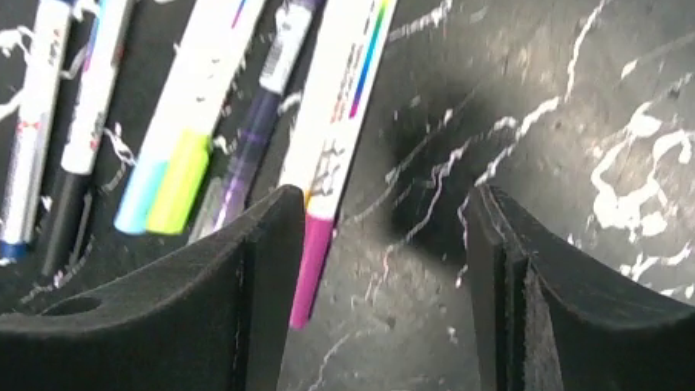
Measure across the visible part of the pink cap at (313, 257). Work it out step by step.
Real size ≈ 4.0 cm
Opposite edges: (302, 328), (320, 220)
Size in pixels = √((320 - 302)² + (328 - 220)²) = 109 px
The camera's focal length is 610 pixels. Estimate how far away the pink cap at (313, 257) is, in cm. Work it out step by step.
Distance from the camera = focal length × real size / size in pixels = 610 × 4.0 / 109 = 22.4 cm
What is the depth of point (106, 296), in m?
0.079
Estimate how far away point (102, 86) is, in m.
0.221
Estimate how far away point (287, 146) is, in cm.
21.9
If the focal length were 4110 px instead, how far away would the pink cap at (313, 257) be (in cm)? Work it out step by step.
Distance from the camera = focal length × real size / size in pixels = 4110 × 4.0 / 109 = 150.8 cm
